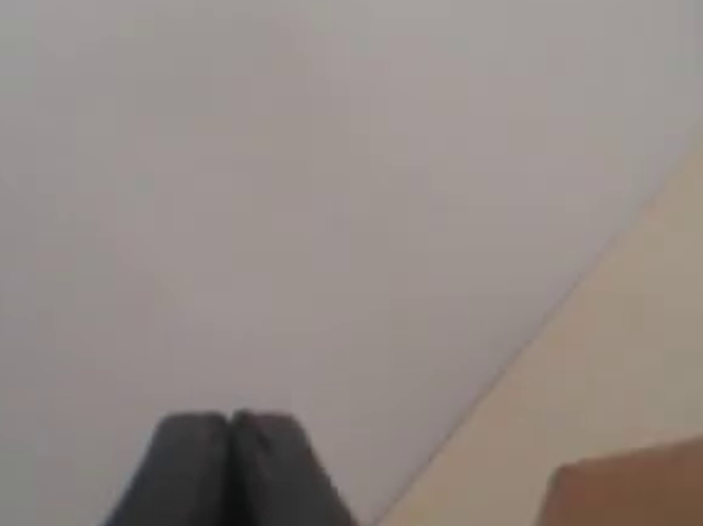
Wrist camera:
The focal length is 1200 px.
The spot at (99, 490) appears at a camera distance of 74 centimetres.
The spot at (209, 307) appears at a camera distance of 77 centimetres.
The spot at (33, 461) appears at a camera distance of 71 centimetres.
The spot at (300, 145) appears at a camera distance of 80 centimetres.
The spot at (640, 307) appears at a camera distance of 84 centimetres.
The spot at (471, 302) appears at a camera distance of 88 centimetres.
